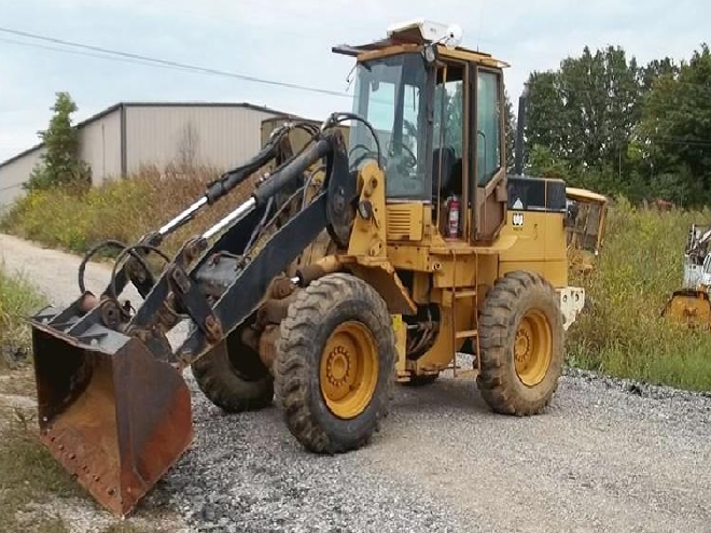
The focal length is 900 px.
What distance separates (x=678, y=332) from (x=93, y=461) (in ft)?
26.2

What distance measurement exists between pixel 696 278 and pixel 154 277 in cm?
1283

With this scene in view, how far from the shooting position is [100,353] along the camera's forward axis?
5.06 meters

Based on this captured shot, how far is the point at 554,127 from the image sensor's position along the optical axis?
52254 mm

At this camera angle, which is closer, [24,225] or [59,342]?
[59,342]

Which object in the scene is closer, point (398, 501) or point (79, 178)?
point (398, 501)

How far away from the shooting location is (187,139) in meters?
33.4

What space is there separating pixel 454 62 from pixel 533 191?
1.52m

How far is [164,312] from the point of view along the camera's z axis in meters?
5.40

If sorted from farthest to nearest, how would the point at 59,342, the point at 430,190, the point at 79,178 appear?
the point at 79,178
the point at 430,190
the point at 59,342

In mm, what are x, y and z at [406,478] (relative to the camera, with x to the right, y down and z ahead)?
(311, 1288, 5469)

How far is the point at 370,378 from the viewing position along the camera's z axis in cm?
619

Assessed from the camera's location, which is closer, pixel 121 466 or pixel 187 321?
pixel 121 466

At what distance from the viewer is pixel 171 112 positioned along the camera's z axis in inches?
1332

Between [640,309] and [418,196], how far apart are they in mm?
5438

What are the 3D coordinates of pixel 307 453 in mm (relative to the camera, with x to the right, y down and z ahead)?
(-312, 1219, 5864)

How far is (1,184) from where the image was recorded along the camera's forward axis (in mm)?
52523

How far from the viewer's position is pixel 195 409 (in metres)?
7.11

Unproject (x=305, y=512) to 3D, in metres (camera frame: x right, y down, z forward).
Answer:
(-0.27, 1.34, 4.90)

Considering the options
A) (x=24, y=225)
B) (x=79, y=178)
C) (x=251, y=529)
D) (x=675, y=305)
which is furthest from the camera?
(x=79, y=178)

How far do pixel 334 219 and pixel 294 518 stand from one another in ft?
7.32

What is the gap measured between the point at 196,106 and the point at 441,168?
27934 mm

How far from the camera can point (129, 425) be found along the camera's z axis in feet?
15.7
